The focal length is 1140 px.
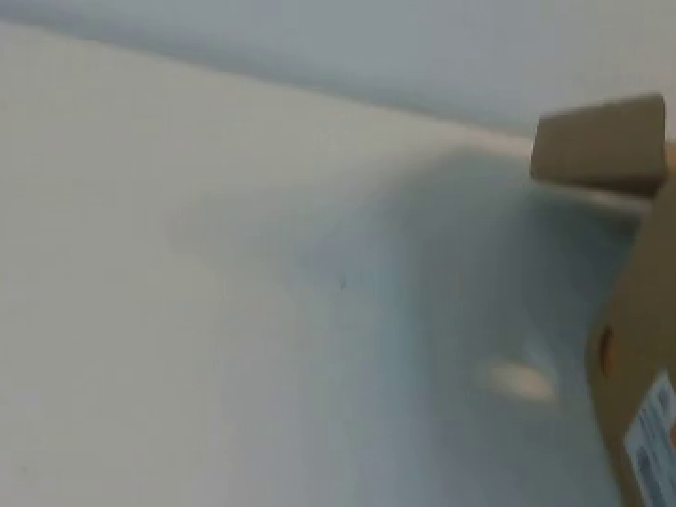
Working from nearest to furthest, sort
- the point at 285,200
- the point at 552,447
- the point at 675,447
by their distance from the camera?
the point at 675,447, the point at 552,447, the point at 285,200

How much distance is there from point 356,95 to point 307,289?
0.746 ft

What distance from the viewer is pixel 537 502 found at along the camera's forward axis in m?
0.53

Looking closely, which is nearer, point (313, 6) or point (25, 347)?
point (25, 347)

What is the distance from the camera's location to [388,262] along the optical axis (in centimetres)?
66.4

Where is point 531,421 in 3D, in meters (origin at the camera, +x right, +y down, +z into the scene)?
(0.099, 0.085, 0.573)

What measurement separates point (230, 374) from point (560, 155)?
268 mm

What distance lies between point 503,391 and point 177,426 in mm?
175

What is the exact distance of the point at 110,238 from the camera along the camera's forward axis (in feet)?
2.05

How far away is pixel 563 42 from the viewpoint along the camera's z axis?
0.78 meters

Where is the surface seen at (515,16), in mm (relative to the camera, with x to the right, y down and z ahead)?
(117, -156, 771)

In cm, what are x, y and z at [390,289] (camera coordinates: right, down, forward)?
(3.0, 2.0, 64.1)

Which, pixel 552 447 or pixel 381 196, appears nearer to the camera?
pixel 552 447

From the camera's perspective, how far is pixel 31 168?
2.174 ft

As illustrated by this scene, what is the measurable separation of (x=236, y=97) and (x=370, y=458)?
33.8 cm

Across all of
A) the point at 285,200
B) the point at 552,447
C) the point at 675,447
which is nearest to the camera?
the point at 675,447

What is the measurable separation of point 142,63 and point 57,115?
0.325ft

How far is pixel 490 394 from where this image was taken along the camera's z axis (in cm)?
58.3

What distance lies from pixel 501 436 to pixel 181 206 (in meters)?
0.23

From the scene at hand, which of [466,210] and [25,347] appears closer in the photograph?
[25,347]

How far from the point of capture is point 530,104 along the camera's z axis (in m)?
0.81

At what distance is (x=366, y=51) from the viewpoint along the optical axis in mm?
788

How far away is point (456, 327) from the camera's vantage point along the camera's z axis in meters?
0.63
